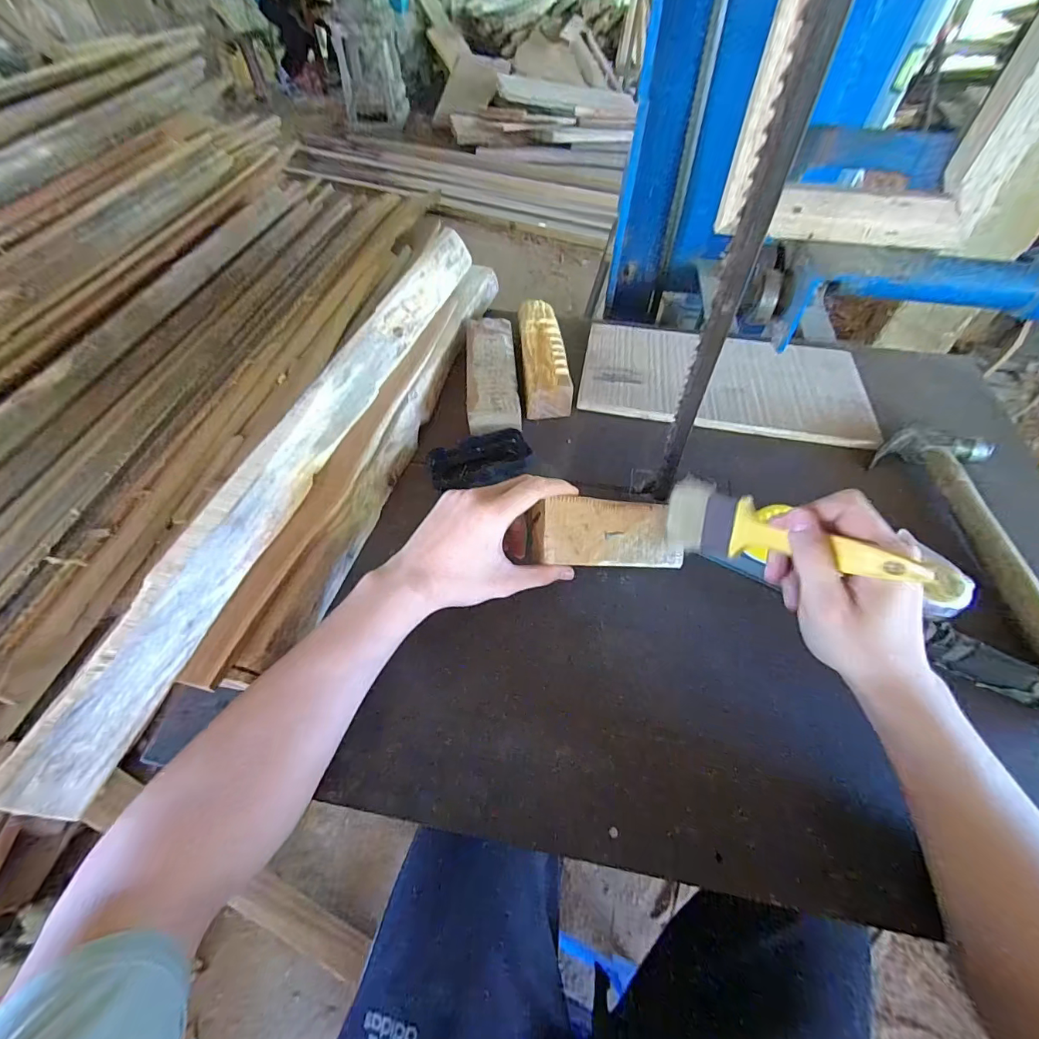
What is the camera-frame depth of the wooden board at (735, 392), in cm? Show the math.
Opposite edges: (583, 364), (870, 403)
True span across the line of sight ≈ 36.6 cm
Apparent span = sqrt((870 - 583)^2 + (403 - 364)^2) = 290 px
Focal length ≈ 450 px
Depth = focal length * true span / apparent span = 450 * 36.6 / 290 = 56.8 cm
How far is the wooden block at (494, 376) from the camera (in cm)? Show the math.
Opposite edges: (481, 317), (495, 431)
True span across the line of sight ≈ 14.1 cm
Apparent span = sqrt((495 - 481)^2 + (431 - 317)^2) = 115 px
Depth = focal length * true span / apparent span = 450 * 14.1 / 115 = 55.2 cm
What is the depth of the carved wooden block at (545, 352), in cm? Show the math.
Opposite edges: (539, 299), (551, 419)
True span across the line of sight ≈ 15.5 cm
Apparent span = sqrt((551 - 539)^2 + (419 - 299)^2) = 121 px
Depth = focal length * true span / apparent span = 450 * 15.5 / 121 = 57.6 cm
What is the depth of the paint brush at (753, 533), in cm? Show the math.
Opposite edges: (670, 493), (933, 581)
True span across the line of sight ≈ 19.5 cm
Apparent span = sqrt((933 - 670)^2 + (581 - 493)^2) = 277 px
Depth = focal length * true span / apparent span = 450 * 19.5 / 277 = 31.7 cm
